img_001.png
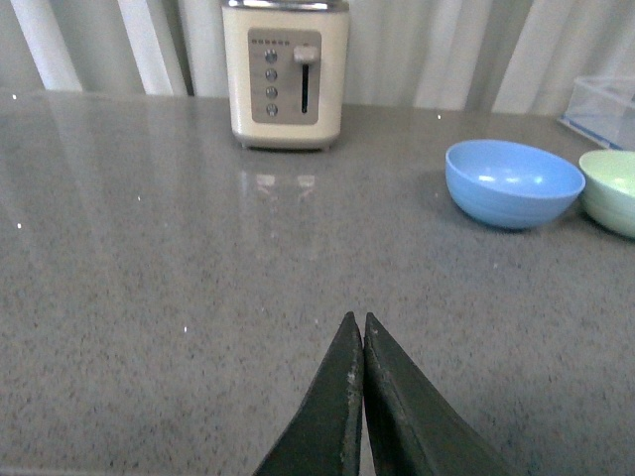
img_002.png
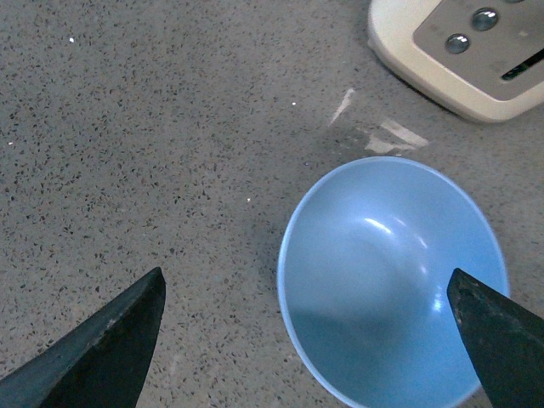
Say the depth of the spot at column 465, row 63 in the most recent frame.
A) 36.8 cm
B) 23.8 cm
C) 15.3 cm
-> B
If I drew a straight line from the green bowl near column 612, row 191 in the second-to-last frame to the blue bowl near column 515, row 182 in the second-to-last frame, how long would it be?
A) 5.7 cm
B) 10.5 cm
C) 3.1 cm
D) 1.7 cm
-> B
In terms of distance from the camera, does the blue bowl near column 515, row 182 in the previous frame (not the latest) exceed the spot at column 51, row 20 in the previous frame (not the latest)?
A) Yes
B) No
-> B
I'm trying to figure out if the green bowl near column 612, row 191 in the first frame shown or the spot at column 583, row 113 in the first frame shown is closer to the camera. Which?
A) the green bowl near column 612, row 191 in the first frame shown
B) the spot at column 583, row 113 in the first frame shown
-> A
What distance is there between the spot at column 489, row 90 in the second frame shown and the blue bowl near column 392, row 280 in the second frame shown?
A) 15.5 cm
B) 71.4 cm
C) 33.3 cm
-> A
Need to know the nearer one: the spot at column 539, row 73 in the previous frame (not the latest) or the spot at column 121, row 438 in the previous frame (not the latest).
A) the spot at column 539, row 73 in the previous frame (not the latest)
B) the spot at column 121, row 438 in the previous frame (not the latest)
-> B
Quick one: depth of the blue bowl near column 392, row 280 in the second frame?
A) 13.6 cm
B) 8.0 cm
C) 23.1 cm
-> C
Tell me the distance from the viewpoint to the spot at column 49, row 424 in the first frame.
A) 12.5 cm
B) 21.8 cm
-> B
